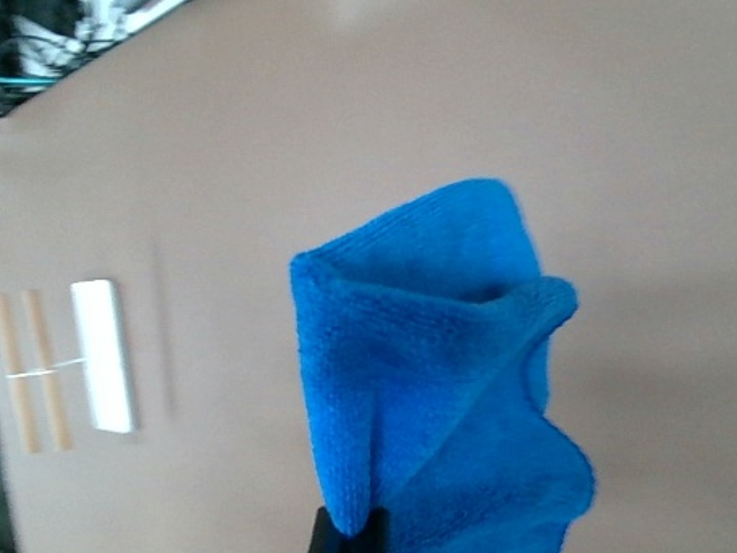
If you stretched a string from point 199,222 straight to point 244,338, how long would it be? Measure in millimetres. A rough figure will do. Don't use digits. One hundred sixty-two millimetres
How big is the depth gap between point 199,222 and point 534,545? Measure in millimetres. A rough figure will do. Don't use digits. Six hundred fifty-nine millimetres
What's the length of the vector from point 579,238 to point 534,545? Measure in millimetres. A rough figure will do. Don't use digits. Three hundred sixty-six millimetres
